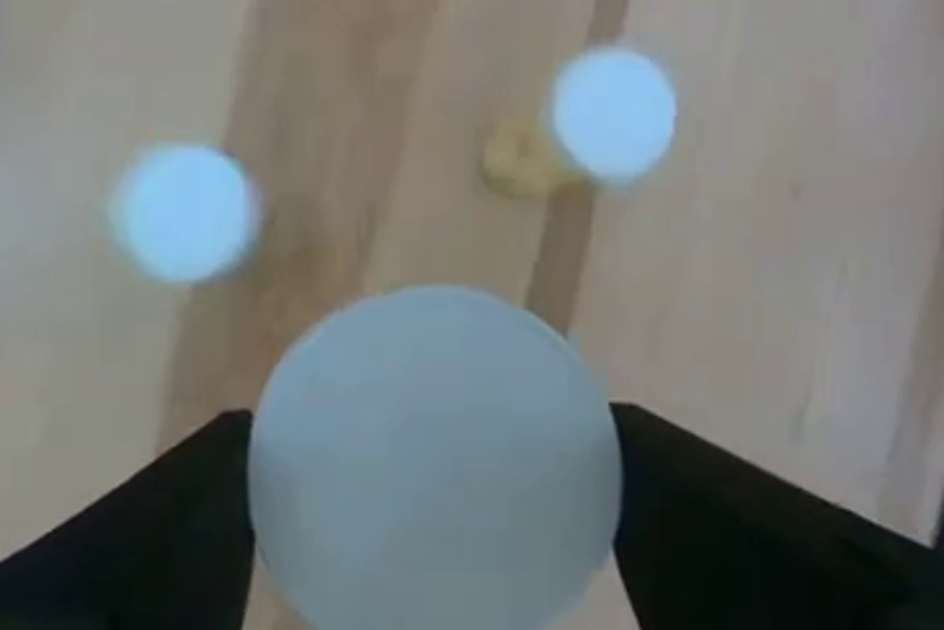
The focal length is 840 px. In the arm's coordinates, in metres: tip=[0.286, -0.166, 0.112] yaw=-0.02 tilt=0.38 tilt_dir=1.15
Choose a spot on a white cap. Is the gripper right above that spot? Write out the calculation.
White cap: at (437, 471)
Where the gripper would land: (425, 446)
Gap right in the picture ≈ -0.002 m
Gap up in the picture ≈ 0.000 m
Picture right, in the arm's axes = (cos(yaw), sin(yaw)) = (cos(-0.02), sin(-0.02)) = (1.000, -0.020)
Picture up, in the arm's axes = (-sin(yaw), cos(yaw)) = (0.020, 1.000)
Move = gap right × picture right + gap up × picture up = -0.002 × (1.000, -0.020) + 0.000 × (0.020, 1.000) = (-0.002, 0.000) m
Target = tip + move = (0.286, -0.166) + (-0.002, 0.000) = (0.284, -0.166) m
Length of the move = √((-0.002)² + 0.000²) = 0.002 m
Lined up (within 0.02 m)? 0.002 < 0.02, so yes
